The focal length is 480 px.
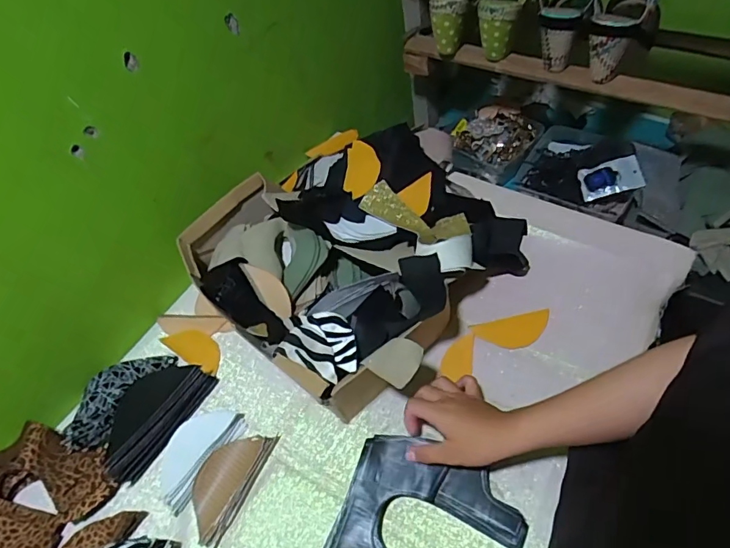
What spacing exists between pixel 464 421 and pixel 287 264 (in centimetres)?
32.5

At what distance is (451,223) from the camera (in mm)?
690

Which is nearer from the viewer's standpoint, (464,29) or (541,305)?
(541,305)

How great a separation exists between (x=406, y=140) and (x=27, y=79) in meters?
0.440

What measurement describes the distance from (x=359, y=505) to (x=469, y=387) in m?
0.174

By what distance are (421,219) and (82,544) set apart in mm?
543

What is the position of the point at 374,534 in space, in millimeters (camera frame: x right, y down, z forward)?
(11, 272, 504)

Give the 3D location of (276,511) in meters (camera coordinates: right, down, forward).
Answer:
(-0.098, 0.265, 0.546)

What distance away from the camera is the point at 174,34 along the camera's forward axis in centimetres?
57.6

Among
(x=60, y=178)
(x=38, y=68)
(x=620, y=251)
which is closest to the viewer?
(x=38, y=68)

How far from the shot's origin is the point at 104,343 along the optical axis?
66.8 centimetres

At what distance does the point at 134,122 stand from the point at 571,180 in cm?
68.8

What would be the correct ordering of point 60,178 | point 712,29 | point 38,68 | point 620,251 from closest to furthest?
point 38,68 → point 60,178 → point 620,251 → point 712,29

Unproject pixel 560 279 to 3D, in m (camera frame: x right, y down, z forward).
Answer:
(0.281, 0.008, 0.674)

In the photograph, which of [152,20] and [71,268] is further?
[71,268]

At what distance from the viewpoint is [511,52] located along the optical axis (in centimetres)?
74.7

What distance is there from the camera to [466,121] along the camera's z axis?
0.962 meters

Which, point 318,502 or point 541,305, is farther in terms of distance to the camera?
point 541,305

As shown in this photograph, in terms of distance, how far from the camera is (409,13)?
0.870 metres

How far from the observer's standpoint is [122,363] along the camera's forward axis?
663 millimetres

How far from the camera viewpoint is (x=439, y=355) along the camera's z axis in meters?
0.623

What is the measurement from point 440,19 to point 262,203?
15.53 inches

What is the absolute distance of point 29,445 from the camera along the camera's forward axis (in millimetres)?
578
